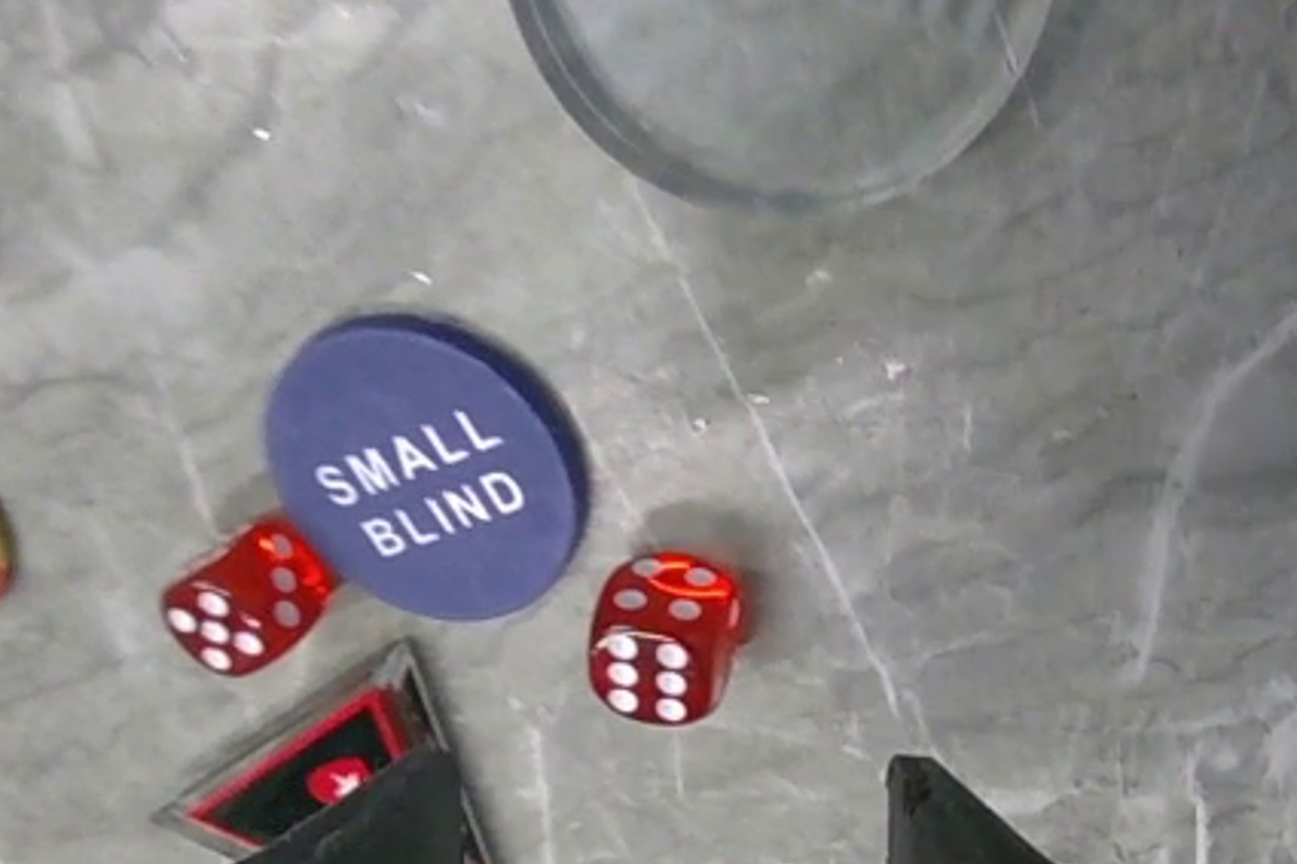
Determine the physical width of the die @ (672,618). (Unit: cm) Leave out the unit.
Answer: 2.2
